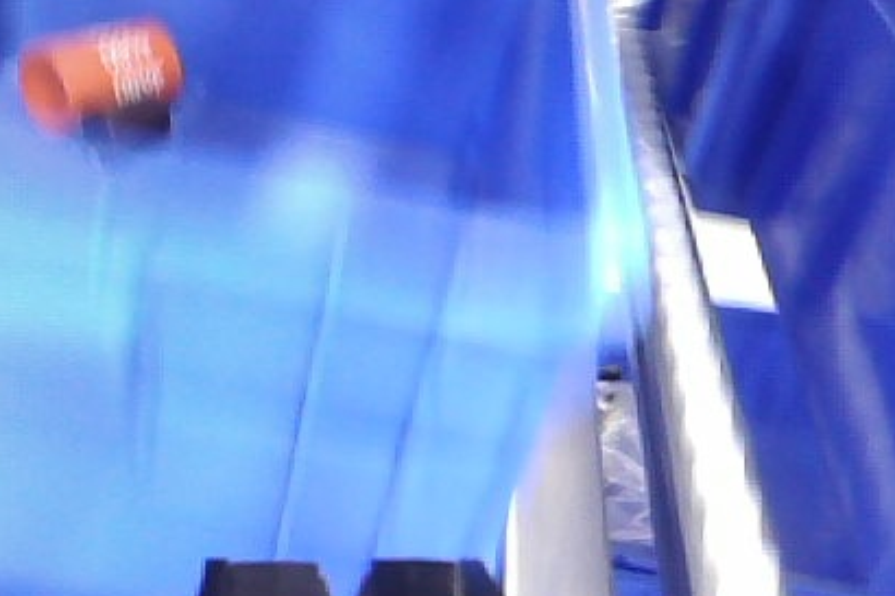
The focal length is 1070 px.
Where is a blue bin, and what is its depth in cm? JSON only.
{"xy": [365, 276], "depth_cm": 24.6}
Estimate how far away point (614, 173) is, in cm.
28.9
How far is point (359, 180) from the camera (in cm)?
61.5
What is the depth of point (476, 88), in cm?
63.8
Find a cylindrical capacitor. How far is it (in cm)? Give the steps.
Position in the image: (103, 77)
Edges: (23, 90), (179, 59)
Size in pixels = sqrt((179 - 23)^2 + (90 - 59)^2) = 159 px
Physical size: about 8.8 cm
Distance from the camera = focal length * physical size / size in pixels = 1070 * 8.8 / 159 = 59.2 cm
